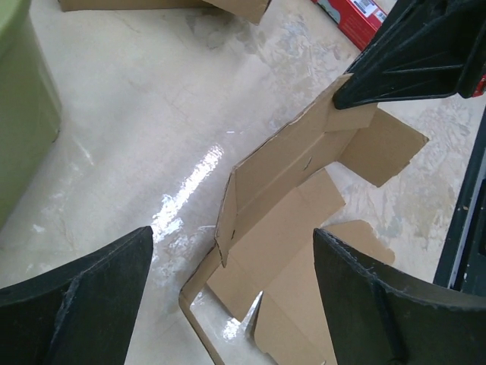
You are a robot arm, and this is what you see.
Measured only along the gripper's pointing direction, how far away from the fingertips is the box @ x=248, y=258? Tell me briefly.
About 7.1 cm, forward only.
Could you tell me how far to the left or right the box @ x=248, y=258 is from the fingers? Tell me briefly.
That's 1.0 cm to the right.
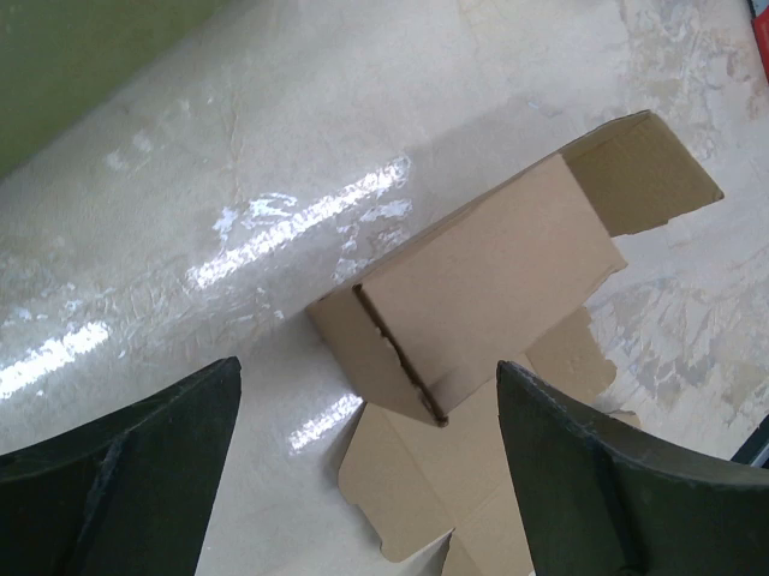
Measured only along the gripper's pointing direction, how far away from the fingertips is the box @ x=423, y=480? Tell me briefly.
About 1.9 cm, forward only.
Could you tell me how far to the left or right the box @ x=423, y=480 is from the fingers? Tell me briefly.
That's 2.7 cm to the right.
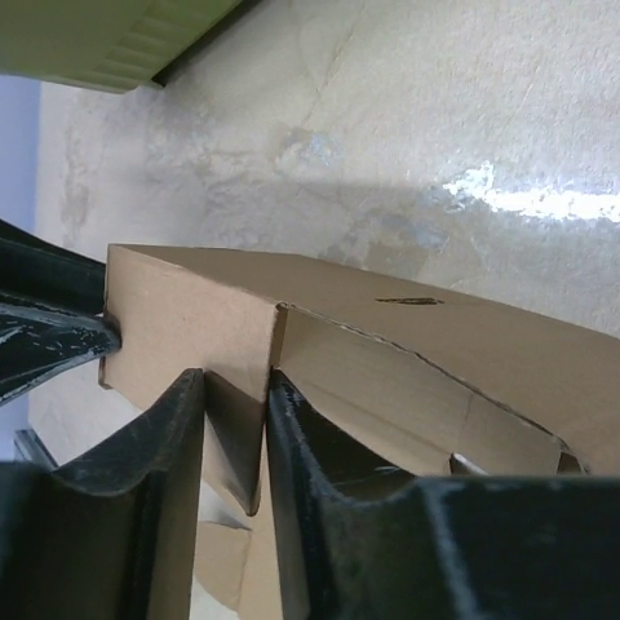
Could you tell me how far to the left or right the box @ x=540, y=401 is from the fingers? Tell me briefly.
That's 5.7 cm to the right.
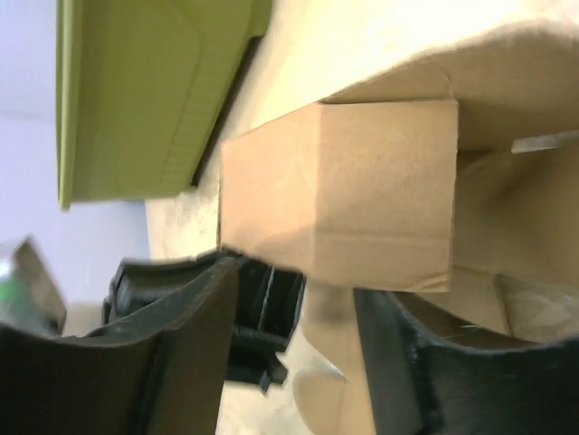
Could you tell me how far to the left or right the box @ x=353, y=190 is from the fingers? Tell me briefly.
That's 1.8 cm to the right.
